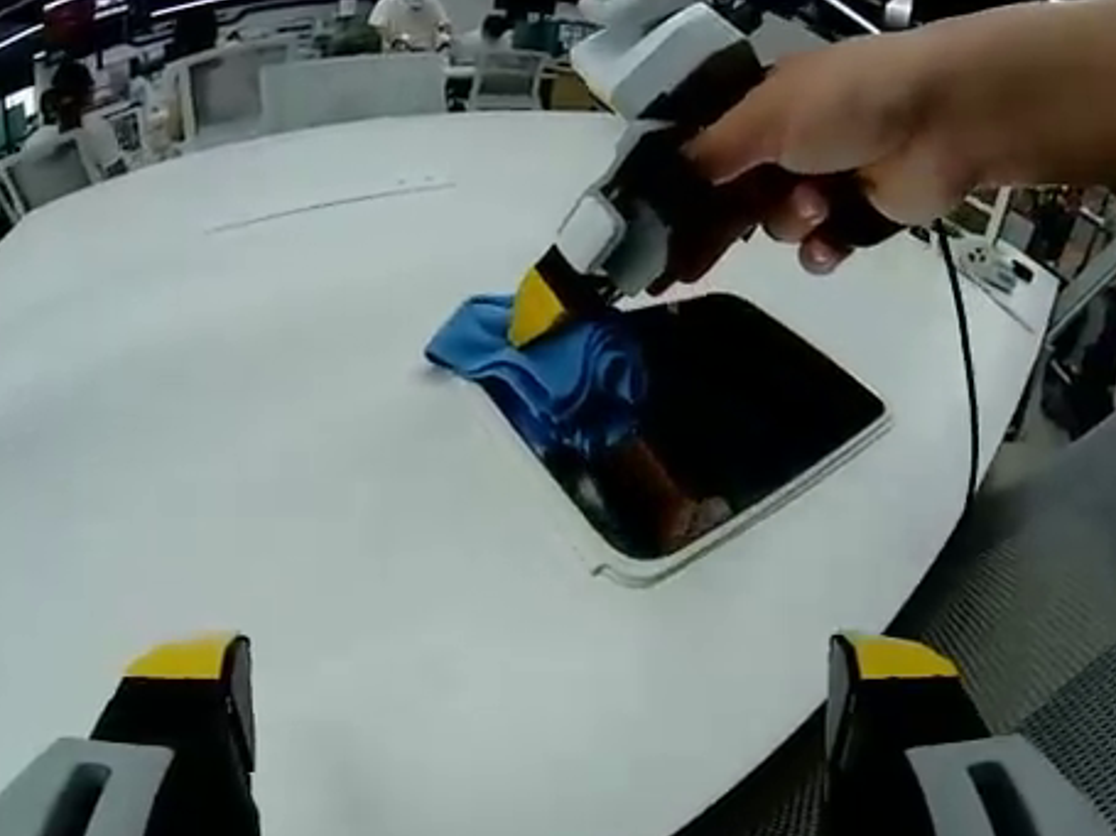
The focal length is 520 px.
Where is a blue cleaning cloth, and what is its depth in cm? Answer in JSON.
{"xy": [572, 388], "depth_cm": 23.9}
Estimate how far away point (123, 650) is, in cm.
15.0
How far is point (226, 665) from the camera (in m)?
0.09
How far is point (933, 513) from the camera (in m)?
0.23
